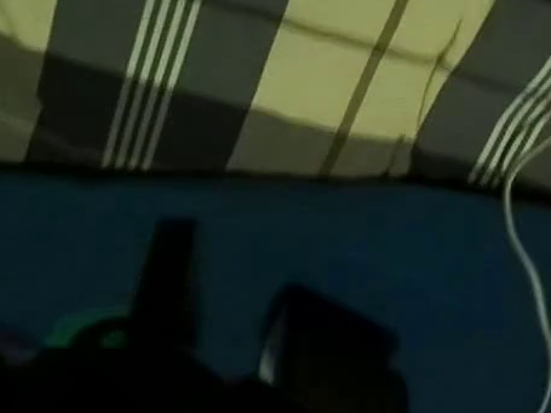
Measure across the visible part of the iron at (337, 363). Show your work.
Physical size ≈ 13.5 cm
Opposite edges: (270, 317), (408, 411)
Apparent size = √((408 - 270)² + (411 - 317)²) = 167 px
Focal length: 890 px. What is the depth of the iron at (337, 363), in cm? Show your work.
Distance from the camera = focal length × physical size / apparent size = 890 × 13.5 / 167 = 71.9 cm
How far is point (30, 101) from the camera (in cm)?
66.8
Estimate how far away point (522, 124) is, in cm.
69.9
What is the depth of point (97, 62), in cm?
65.0
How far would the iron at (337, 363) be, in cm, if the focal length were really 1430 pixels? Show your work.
Distance from the camera = focal length × physical size / apparent size = 1430 × 13.5 / 167 = 115.6 cm
